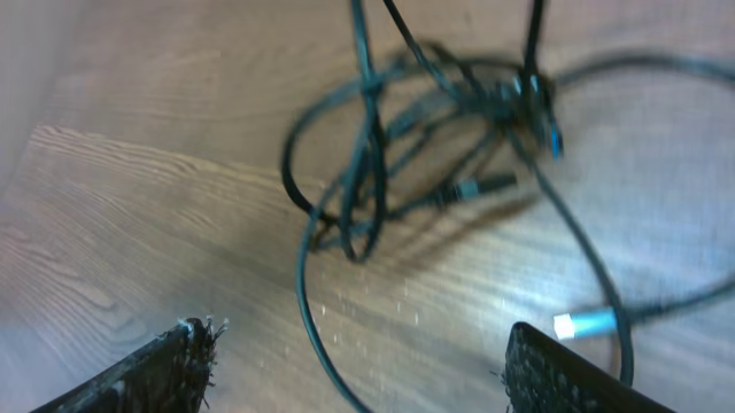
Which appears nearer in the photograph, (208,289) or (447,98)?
(447,98)

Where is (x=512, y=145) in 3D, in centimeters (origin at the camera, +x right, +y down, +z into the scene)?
(8.4, -3.4, 21.0)

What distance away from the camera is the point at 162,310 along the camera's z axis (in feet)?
1.074

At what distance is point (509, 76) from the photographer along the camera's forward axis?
0.732ft

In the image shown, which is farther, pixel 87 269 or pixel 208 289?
pixel 87 269

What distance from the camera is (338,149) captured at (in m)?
0.276

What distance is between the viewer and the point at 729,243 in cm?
15.3

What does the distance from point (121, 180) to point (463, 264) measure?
414 mm

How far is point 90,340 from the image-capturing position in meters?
0.373

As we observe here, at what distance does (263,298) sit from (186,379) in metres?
0.197

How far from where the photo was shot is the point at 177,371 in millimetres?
76

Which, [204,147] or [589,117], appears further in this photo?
[204,147]

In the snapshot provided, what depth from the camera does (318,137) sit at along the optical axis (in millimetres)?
290

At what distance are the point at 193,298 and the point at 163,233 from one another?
0.088 meters

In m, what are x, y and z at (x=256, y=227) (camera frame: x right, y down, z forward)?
(-0.085, 0.018, 0.296)

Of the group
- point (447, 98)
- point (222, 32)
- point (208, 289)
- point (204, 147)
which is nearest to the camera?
point (447, 98)

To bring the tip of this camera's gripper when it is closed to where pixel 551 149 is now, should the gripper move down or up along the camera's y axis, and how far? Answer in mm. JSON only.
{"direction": "up", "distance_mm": 64}

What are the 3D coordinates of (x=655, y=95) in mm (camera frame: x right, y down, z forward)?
(143, -54, 181)

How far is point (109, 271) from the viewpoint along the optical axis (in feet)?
1.281

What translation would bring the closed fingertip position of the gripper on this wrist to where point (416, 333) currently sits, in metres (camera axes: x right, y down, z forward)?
(0.029, 0.037, 0.113)

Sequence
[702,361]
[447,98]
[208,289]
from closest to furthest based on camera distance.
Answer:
[702,361], [447,98], [208,289]

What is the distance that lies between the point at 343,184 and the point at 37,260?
488 mm

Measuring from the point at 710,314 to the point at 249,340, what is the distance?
0.257 metres

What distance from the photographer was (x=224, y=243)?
1.016 ft

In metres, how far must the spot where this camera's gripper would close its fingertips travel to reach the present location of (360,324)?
0.138

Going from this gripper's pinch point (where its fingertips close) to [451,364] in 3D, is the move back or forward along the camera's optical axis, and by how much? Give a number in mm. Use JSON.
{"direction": "forward", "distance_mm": 100}

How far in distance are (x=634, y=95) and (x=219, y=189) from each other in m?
0.307
